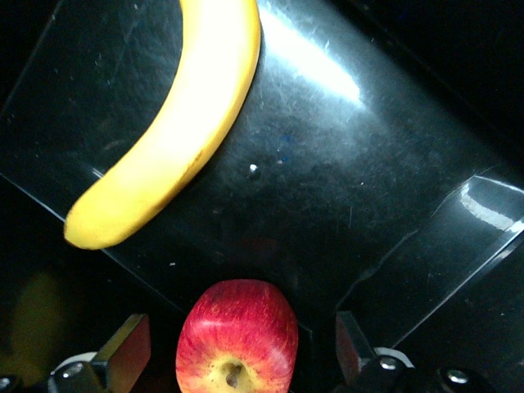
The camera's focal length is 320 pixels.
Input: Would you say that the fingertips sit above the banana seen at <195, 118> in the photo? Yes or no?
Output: No.
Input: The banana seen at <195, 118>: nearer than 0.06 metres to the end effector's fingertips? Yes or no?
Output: No.
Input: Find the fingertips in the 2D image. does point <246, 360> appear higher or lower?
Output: Point <246, 360> is lower in the 2D image.
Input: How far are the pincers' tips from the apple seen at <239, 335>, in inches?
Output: That's about 0.4 inches.
